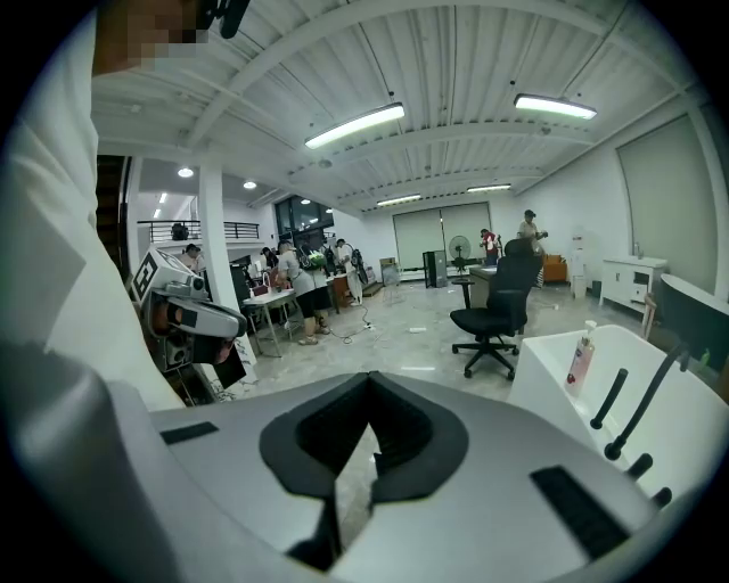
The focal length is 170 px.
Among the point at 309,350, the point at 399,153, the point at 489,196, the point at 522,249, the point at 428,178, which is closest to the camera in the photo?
the point at 522,249

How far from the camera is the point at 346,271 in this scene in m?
3.990

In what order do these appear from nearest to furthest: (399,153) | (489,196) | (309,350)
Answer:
(309,350) < (399,153) < (489,196)

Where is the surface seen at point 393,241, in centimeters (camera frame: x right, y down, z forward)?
(84.7, -161.0, 551.9)

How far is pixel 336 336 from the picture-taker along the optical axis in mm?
2514

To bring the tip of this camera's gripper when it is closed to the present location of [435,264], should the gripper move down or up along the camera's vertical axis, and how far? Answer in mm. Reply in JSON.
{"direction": "up", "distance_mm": 769}

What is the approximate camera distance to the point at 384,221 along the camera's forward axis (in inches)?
215.07

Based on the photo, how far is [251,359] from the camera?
72.90 inches

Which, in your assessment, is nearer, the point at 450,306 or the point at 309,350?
the point at 309,350

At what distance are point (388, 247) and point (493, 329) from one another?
15.902 feet

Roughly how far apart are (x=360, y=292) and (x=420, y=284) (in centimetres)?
227.2

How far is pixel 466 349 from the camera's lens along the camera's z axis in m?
1.640

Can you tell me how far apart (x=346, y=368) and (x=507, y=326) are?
1.507 m

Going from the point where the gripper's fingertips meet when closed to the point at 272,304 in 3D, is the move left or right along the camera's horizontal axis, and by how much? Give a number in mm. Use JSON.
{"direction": "left", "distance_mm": 1286}

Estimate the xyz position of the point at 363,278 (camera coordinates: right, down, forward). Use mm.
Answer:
(-92, -299, 4112)

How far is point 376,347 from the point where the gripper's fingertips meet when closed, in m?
2.032

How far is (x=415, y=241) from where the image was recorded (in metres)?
5.393

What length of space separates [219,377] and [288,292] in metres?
1.400

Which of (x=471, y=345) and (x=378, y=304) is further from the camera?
(x=378, y=304)

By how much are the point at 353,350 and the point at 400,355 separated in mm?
589

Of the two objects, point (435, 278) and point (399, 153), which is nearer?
point (399, 153)

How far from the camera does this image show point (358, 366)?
171.0 cm

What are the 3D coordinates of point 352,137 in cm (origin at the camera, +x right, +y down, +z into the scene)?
(-22.0, -222.2, 200.4)

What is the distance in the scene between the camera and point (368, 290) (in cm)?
500.0

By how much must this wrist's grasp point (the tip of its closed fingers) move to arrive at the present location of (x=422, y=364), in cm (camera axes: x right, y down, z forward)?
(53.0, 66.3, 144.6)

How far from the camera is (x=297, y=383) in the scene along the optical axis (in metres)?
1.503

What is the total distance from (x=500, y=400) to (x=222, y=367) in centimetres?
227.0
